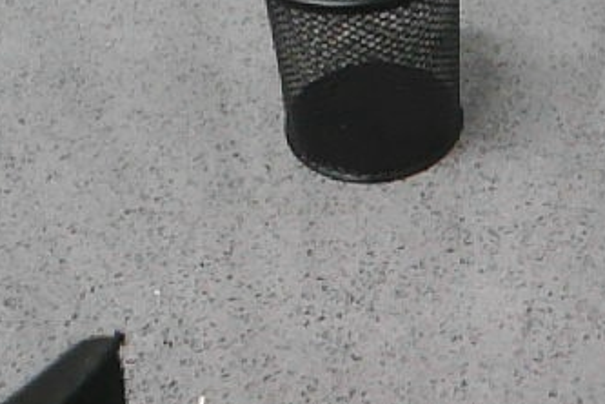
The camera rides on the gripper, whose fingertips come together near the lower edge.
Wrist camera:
Ignoring sideways offset, the bucket at <360, 33> is ahead of the fingertips along the gripper's axis by 22.4 cm.
With the gripper as reference, the bucket at <360, 33> sits to the left.
